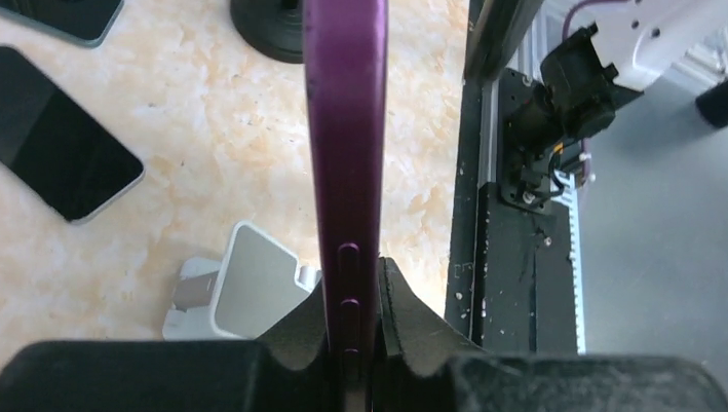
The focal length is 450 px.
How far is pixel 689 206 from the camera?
0.63 metres

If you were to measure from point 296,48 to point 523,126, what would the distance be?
267mm

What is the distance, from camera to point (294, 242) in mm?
384

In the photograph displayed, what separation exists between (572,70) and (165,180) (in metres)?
0.39

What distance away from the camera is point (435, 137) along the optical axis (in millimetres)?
497

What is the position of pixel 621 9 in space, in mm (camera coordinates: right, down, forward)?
(227, -173, 389)

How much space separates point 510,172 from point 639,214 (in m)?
0.21

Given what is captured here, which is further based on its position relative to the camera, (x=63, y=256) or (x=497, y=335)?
(x=497, y=335)

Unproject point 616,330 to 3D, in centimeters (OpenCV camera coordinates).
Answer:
(27.9, 13.7, 48.5)

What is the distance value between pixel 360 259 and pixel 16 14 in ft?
1.44

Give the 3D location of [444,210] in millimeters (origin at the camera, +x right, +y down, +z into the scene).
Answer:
(83, 4, 462)

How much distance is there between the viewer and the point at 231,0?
1.469ft

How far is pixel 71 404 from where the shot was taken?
0.099 ft

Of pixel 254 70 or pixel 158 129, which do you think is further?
pixel 254 70

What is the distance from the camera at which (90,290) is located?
311 millimetres

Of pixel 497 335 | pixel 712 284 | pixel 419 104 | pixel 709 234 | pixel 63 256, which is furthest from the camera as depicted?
pixel 709 234

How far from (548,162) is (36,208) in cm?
51.1

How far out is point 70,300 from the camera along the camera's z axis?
0.999 ft

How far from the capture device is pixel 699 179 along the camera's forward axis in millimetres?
667

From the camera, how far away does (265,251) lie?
0.890ft

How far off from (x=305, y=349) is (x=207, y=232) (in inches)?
12.02

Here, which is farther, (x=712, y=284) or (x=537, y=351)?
(x=712, y=284)

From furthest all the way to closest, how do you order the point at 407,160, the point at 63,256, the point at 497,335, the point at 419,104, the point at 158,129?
the point at 419,104, the point at 407,160, the point at 497,335, the point at 158,129, the point at 63,256
